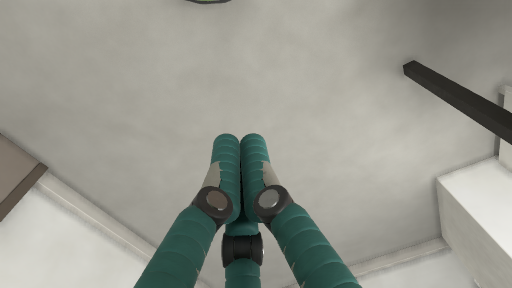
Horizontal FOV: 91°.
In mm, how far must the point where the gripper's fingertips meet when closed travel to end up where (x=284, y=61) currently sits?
1120

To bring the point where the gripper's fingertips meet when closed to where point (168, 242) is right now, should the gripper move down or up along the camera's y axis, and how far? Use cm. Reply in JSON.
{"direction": "down", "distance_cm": 1.9}

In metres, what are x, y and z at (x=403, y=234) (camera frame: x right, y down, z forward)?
(1.199, 0.736, 2.070)

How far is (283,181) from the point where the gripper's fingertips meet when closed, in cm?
151.6

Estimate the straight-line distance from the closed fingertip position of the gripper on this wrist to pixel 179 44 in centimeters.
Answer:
110.5

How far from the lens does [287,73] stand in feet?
3.954

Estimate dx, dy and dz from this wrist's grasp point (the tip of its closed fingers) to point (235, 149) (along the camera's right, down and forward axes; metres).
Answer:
(-0.002, -0.006, -0.008)

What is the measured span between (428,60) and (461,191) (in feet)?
2.895

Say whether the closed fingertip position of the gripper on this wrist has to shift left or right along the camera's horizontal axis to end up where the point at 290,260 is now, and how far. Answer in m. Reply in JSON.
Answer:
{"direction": "right", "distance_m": 0.018}

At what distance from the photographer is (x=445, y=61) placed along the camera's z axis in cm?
123.1

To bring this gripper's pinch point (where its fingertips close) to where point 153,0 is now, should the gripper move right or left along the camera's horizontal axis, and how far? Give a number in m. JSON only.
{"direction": "left", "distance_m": 0.391}

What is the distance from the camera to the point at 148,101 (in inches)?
48.57

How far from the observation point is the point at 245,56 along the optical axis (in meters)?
1.144

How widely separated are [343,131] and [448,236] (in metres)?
1.382

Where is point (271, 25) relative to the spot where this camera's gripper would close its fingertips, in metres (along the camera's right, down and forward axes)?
(0.074, -0.510, 0.948)

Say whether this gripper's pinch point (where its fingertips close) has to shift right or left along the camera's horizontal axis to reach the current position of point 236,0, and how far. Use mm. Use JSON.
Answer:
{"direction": "left", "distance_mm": 70}

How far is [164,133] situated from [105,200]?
0.664m

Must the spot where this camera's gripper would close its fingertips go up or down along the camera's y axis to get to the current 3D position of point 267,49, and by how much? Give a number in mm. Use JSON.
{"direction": "up", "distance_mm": 429}

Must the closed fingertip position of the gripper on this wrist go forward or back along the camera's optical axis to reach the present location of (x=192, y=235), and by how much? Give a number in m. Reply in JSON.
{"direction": "back", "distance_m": 0.056}

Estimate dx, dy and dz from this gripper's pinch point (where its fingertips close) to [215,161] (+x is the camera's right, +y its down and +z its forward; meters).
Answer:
(-0.010, -0.001, -0.017)
